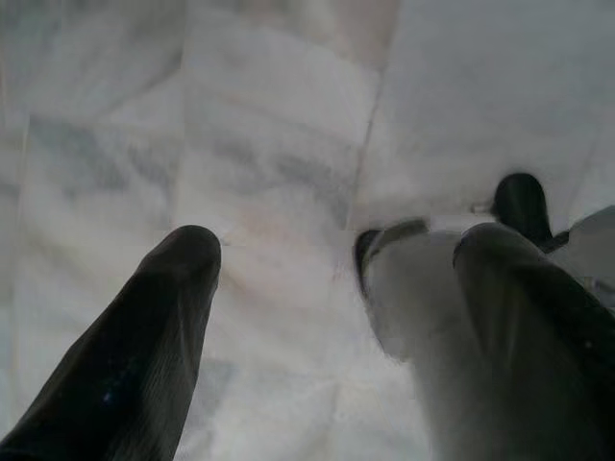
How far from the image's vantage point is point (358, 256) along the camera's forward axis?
0.59 m

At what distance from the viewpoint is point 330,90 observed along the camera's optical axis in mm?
565

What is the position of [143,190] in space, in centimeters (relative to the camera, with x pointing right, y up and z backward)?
(-26.1, 6.6, -60.4)

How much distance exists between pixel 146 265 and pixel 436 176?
55.9cm

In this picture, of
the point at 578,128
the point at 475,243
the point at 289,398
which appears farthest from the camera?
the point at 289,398

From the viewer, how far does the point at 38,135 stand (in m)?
0.59

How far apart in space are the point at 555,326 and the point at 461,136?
56.1 cm

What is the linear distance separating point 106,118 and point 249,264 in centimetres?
31.0

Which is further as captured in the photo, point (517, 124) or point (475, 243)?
point (517, 124)

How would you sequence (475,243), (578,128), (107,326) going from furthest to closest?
(578,128) > (475,243) > (107,326)

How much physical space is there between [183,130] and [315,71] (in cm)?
21.7

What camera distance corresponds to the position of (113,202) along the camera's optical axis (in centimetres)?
60.8

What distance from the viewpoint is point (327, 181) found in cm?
59.1

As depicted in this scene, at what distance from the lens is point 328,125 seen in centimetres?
57.4

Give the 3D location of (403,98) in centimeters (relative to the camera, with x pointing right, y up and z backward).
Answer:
(13.6, 19.7, -56.5)

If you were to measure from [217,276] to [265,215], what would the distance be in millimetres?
506

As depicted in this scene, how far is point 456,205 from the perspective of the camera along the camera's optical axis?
58.6cm

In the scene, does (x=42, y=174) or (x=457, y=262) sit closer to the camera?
(x=457, y=262)

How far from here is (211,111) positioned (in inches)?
22.75

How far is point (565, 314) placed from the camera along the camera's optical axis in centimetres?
6.5

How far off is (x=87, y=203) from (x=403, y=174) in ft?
1.62

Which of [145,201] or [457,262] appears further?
[145,201]

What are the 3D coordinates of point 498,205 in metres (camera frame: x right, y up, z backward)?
(0.283, 0.042, -0.580)
